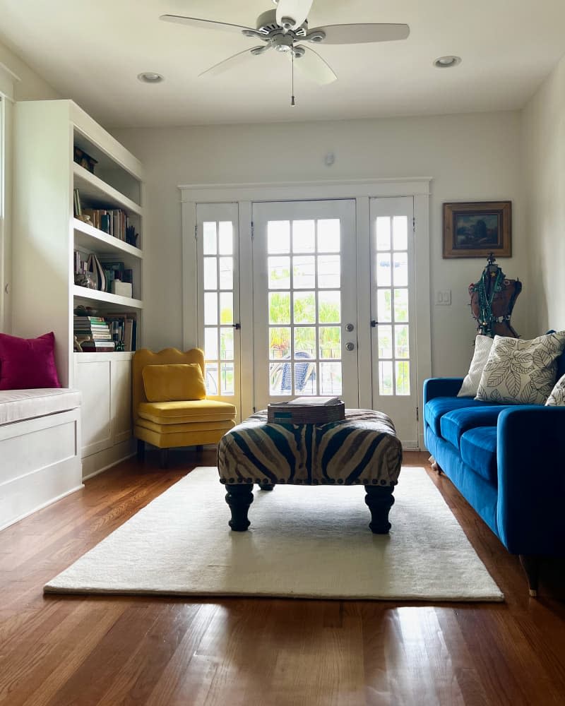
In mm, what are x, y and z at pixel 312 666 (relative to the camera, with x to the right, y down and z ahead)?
(78, 810, 1557)

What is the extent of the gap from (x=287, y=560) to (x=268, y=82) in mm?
3448

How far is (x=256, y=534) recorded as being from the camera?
2641 mm

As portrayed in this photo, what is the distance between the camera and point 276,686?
1459mm

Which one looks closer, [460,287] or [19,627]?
[19,627]

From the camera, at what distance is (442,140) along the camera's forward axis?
507 centimetres

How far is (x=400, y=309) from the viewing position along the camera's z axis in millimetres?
5074

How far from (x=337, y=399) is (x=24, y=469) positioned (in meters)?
1.66

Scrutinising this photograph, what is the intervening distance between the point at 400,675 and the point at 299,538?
1.11 m

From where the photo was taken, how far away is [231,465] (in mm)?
2592

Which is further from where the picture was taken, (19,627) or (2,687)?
(19,627)

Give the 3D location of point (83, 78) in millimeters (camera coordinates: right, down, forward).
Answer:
(-1424, -1971, 4312)

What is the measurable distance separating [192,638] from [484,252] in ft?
13.6

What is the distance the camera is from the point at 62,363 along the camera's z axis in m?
3.75

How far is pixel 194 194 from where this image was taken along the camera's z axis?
5.24 m

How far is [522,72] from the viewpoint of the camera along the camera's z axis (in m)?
4.31

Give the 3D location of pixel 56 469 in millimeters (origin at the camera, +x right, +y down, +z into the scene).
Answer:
(-1298, 670, 3451)

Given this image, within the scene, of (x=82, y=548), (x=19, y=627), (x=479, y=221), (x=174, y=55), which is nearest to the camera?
(x=19, y=627)

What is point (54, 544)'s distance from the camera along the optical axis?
2.61m

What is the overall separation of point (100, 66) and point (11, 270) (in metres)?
1.55

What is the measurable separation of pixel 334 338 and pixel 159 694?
153 inches

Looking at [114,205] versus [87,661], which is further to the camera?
[114,205]

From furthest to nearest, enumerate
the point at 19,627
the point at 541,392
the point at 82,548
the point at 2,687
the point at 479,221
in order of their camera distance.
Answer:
the point at 479,221 > the point at 541,392 > the point at 82,548 > the point at 19,627 > the point at 2,687
